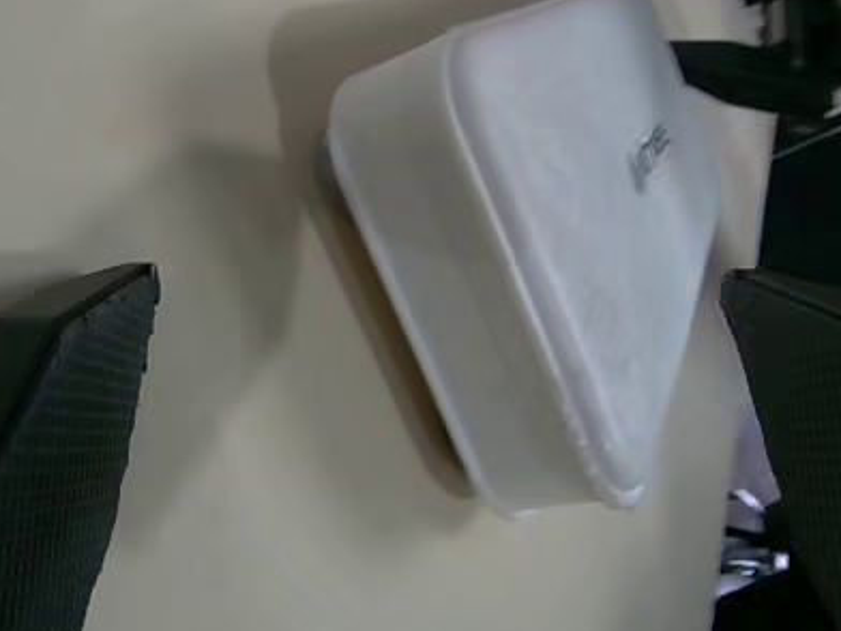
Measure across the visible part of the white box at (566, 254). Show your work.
Real size ~ 7.8 cm
Edge pixels: (465, 27), (653, 450)
Size in pixels = sqrt((653 - 465)**2 + (450 - 27)**2) = 463 px
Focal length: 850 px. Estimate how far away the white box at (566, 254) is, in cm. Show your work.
Distance from the camera = focal length * real size / size in pixels = 850 * 7.8 / 463 = 14.3 cm
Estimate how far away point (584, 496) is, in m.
0.137
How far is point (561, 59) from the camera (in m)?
0.165
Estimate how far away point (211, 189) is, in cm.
12.5
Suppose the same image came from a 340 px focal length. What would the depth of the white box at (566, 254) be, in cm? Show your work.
Distance from the camera = focal length * real size / size in pixels = 340 * 7.8 / 463 = 5.7 cm
